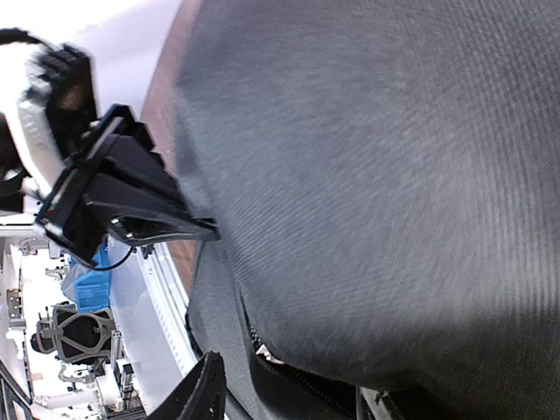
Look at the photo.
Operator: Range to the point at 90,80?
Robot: 0.105m.
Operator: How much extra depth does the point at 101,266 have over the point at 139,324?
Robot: by 0.161m
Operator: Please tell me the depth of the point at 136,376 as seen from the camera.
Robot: About 0.634m.
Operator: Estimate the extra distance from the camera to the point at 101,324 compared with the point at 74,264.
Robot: By about 1.424m.
